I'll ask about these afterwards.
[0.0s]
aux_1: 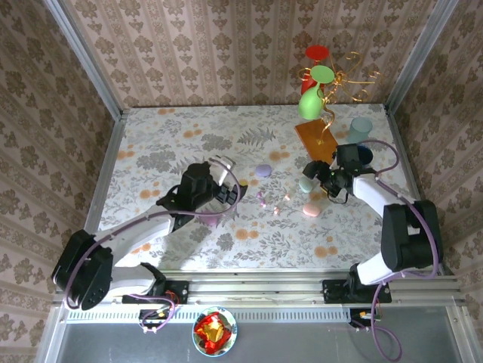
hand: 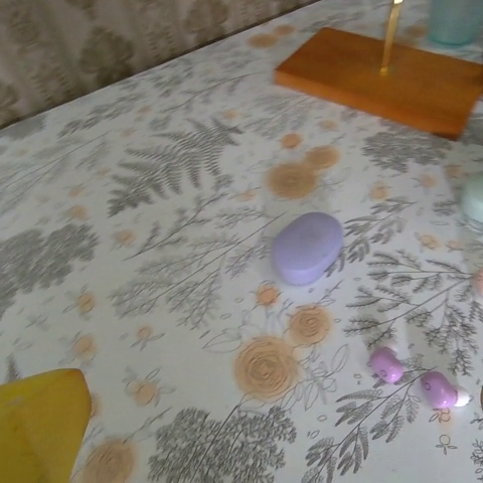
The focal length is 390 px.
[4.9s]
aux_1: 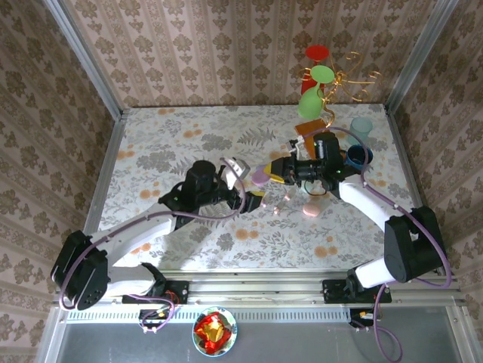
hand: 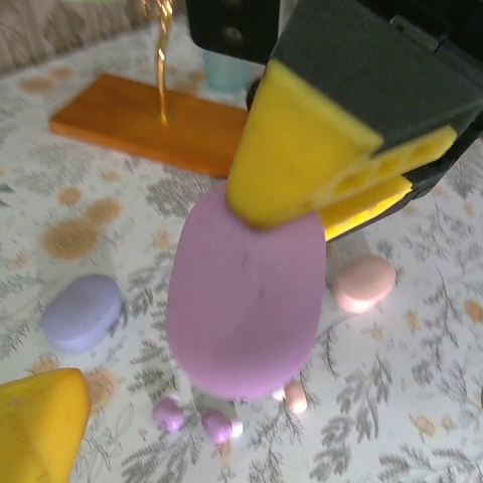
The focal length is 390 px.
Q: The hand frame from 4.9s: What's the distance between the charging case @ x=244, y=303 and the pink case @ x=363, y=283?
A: It comes to 249 millimeters.
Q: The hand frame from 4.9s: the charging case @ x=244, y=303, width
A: Probably around 40 millimeters.
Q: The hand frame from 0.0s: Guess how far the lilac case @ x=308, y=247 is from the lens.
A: It's 279 millimeters away.
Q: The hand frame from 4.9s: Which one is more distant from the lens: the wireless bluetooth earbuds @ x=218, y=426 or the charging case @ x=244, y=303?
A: The farther one is the wireless bluetooth earbuds.
